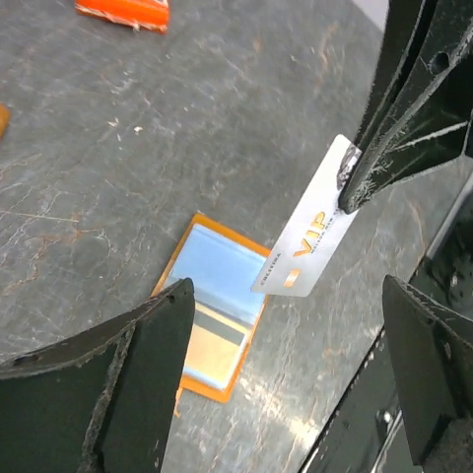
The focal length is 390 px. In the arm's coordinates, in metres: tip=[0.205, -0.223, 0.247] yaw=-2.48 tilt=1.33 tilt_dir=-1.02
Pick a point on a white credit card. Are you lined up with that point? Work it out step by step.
White credit card: at (316, 227)
Spot straight below the gripper: (187, 363)
Error right in the picture ~ 0.027 m
Error up in the picture ~ 0.043 m
Picture right, in the arm's axes = (cos(yaw), sin(yaw)) = (cos(-2.48), sin(-2.48)) = (-0.789, -0.614)
Picture up, in the arm's axes = (-sin(yaw), cos(yaw)) = (0.614, -0.789)
Move = error right * picture right + error up * picture up = 0.027 * (-0.789, -0.614) + 0.043 * (0.614, -0.789) = (0.005, -0.051) m
Goal = tip + move = (0.205, -0.223) + (0.005, -0.051) = (0.210, -0.274) m
Length of the move = sqrt(0.005**2 + (-0.051)**2) = 0.051 m
Lined up (within 0.02 m)? 0.051 >= 0.02, so no
